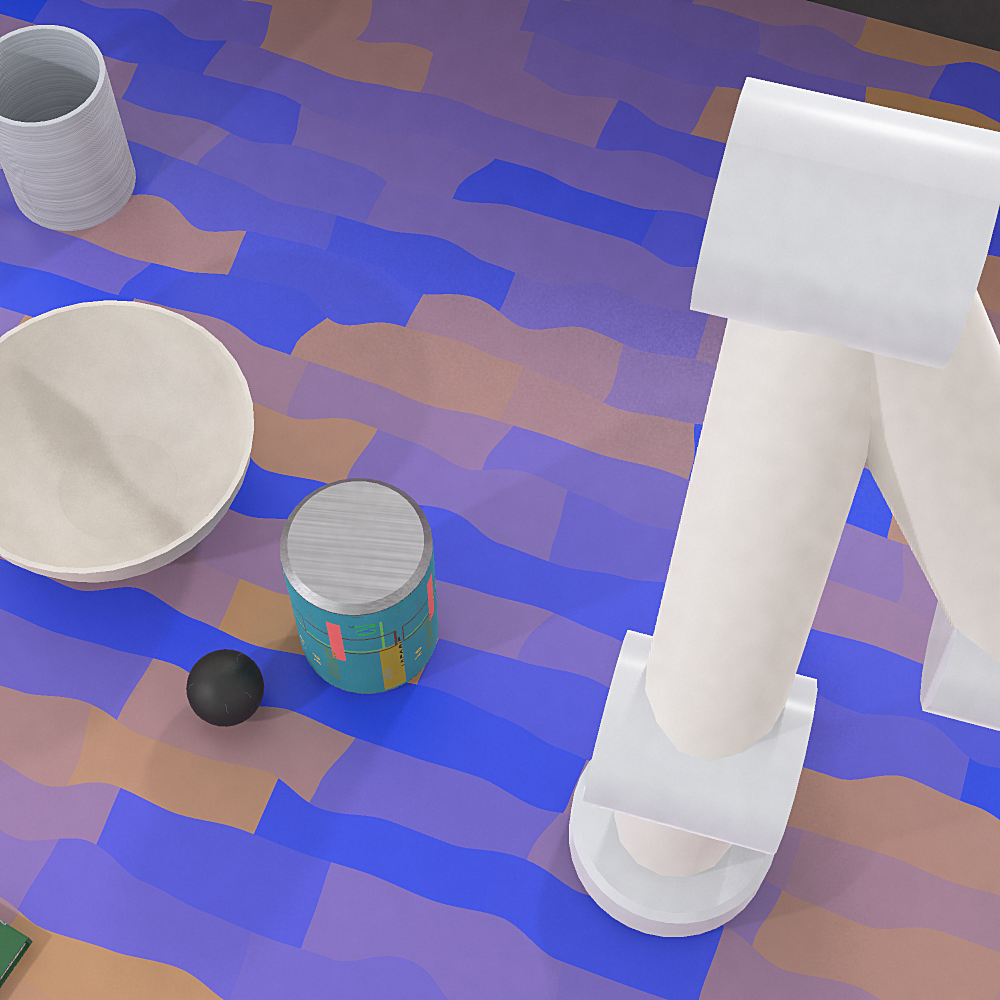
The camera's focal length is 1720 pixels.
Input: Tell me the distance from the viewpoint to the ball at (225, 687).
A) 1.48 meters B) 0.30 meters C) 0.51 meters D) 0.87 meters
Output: D)
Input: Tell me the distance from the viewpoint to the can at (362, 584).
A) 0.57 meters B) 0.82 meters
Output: B)
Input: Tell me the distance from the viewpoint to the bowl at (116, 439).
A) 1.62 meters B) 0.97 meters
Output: B)
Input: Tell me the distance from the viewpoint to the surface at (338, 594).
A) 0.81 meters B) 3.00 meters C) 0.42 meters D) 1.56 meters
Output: A)
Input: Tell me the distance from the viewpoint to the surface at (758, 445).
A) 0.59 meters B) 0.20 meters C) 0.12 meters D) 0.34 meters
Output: A)
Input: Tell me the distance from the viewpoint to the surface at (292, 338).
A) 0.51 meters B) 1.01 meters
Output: B)
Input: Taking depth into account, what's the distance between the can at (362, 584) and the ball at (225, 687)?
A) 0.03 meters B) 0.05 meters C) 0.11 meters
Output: C)
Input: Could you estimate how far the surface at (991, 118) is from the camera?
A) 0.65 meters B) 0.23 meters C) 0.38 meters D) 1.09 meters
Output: D)
